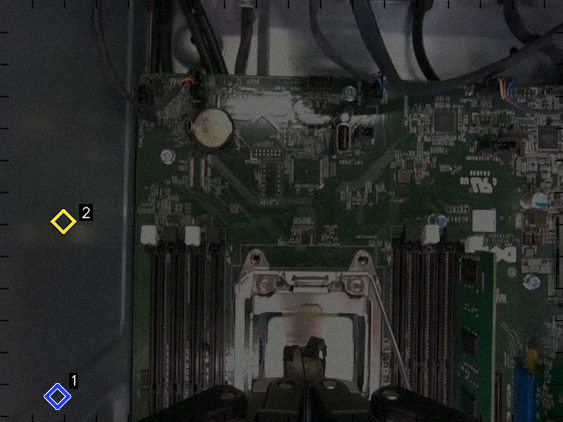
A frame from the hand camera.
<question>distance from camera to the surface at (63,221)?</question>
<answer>About 12.1 cm.</answer>
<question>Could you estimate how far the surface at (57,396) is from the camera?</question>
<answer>About 12.0 cm.</answer>
